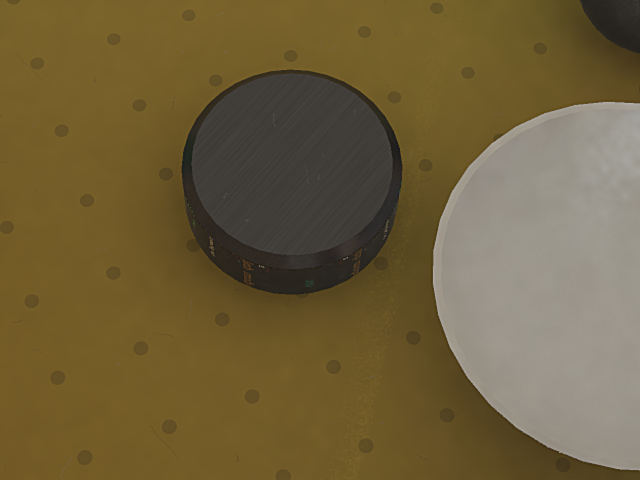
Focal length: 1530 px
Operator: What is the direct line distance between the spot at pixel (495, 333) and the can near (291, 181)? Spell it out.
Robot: four inches
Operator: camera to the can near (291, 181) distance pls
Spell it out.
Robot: twenty-three inches
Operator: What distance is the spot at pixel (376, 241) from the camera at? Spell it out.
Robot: twenty-three inches
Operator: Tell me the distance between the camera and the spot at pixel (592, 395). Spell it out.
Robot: twenty-three inches
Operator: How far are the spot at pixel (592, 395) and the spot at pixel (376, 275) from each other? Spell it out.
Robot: four inches
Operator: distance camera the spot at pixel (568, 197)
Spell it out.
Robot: twenty-four inches
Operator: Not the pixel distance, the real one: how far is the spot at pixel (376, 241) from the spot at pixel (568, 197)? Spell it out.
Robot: three inches
